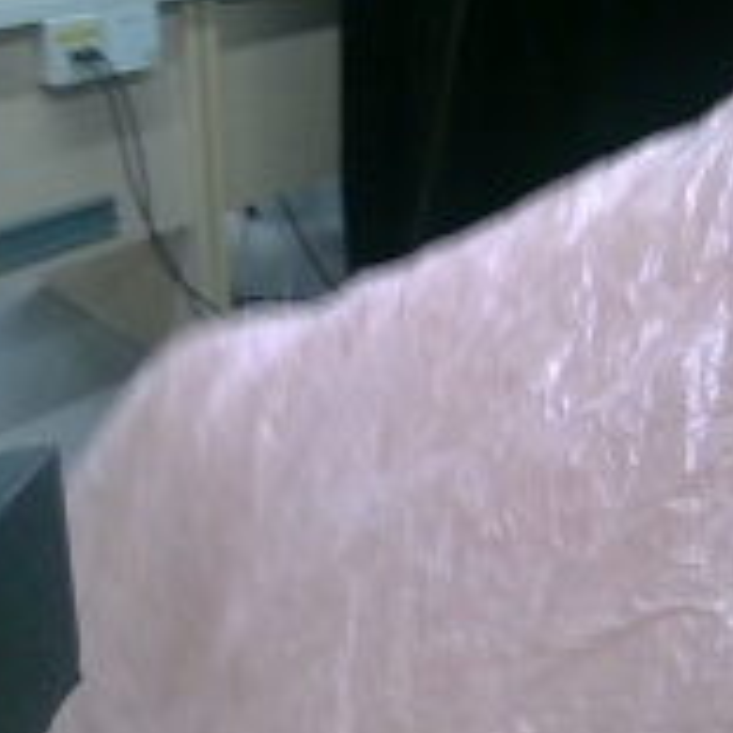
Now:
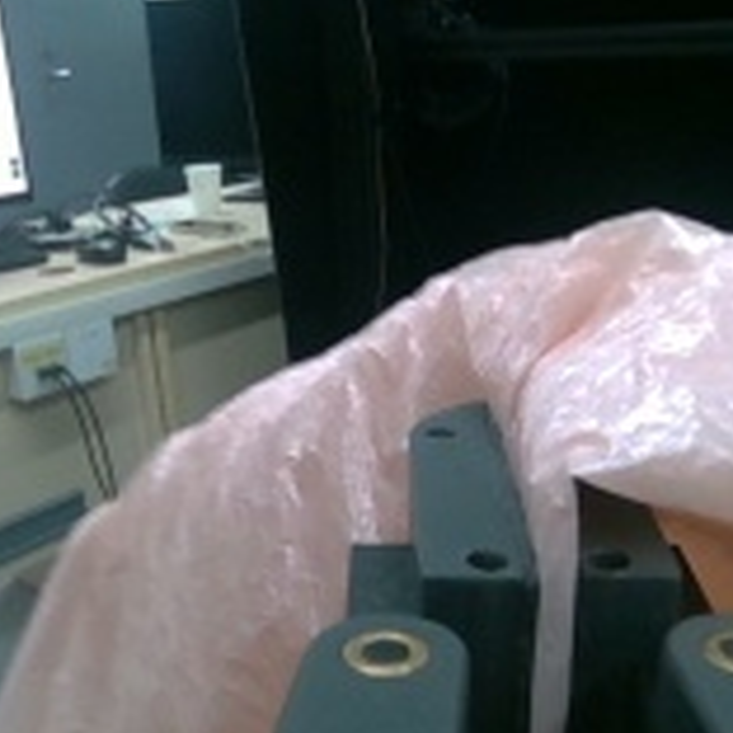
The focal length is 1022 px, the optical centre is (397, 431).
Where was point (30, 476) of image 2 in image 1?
[58, 173]
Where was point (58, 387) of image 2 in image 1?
[93, 76]
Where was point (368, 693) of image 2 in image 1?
on the gripper
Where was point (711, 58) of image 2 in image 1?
out of view
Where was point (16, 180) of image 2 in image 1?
out of view
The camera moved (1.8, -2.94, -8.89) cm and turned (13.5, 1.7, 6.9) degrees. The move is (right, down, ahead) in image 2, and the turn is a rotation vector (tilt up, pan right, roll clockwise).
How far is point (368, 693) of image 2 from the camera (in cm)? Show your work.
In image 1: it moves with the camera, so can't triangulate
Estimated depth: about 6.8 cm
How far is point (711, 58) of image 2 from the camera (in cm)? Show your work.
In image 1: out of view, so can't triangulate
Estimated depth: about 124.9 cm
